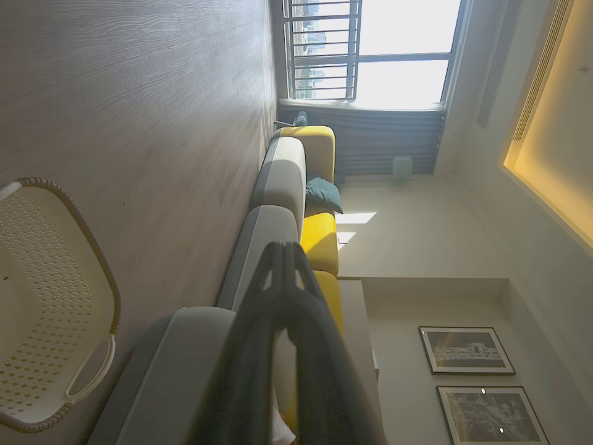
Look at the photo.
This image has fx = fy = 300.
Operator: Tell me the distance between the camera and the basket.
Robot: Maybe 49 centimeters.
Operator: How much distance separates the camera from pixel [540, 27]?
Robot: Depth: 266 centimeters.
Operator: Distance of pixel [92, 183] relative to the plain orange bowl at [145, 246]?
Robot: This image doesn't seem to have a plain orange bowl in it.
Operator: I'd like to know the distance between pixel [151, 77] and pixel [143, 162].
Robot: It comes to 26 centimeters.
